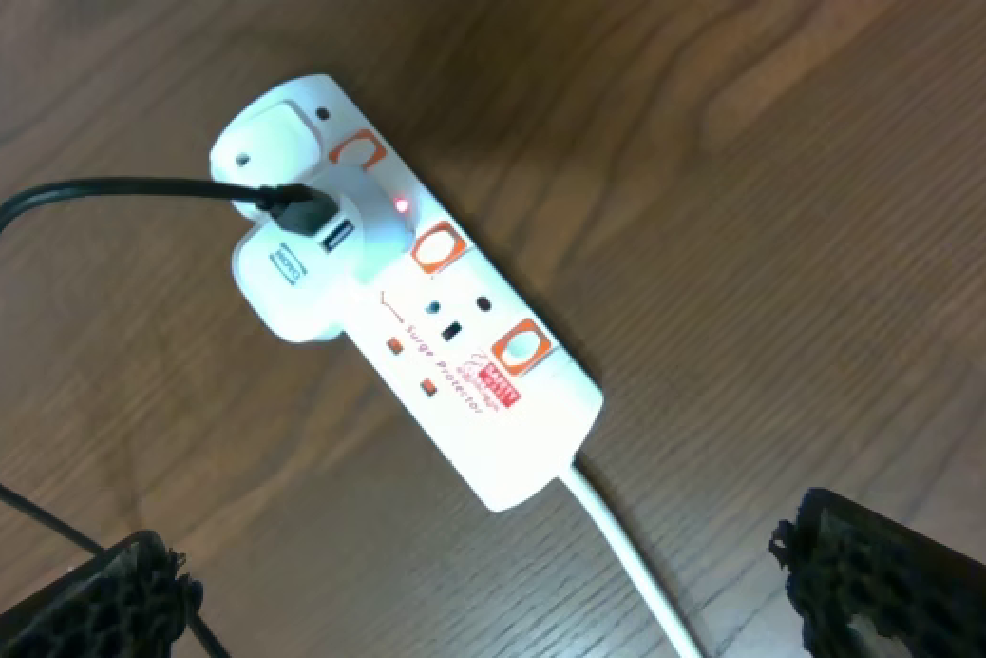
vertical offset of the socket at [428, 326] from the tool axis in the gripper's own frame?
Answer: 3.1 cm down
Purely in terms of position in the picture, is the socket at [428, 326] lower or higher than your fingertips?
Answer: higher
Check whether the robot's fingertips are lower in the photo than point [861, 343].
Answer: yep
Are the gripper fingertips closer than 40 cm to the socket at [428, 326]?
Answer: yep
